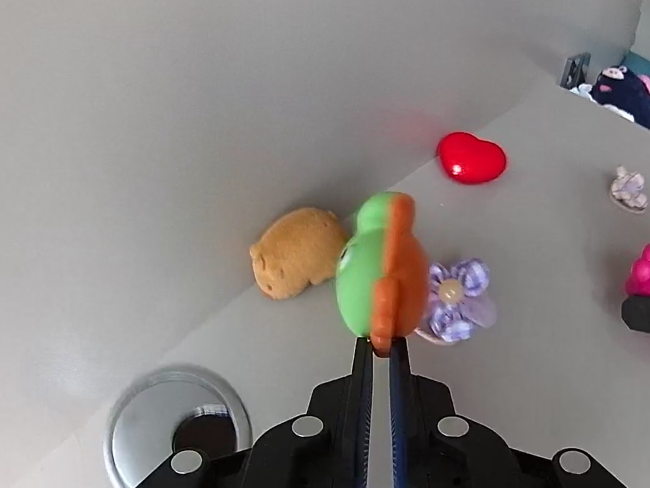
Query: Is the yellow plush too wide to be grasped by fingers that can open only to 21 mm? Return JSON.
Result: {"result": true}
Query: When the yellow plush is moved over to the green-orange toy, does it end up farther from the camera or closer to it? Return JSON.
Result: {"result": "closer"}
